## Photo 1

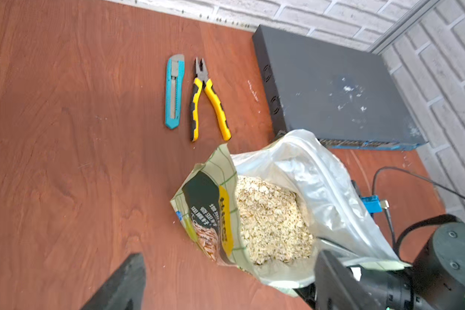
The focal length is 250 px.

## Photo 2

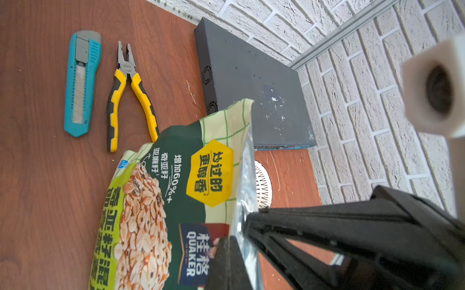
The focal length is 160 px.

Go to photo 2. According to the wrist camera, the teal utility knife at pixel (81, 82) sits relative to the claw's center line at 63 millimeters up.
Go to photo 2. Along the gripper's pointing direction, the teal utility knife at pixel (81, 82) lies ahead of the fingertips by 184 millimeters.
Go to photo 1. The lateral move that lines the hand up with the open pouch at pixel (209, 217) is 22 millimeters to the left.
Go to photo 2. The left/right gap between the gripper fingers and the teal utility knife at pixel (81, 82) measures 209 millimeters to the left.
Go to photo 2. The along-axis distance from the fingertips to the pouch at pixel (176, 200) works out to 41 millimeters.
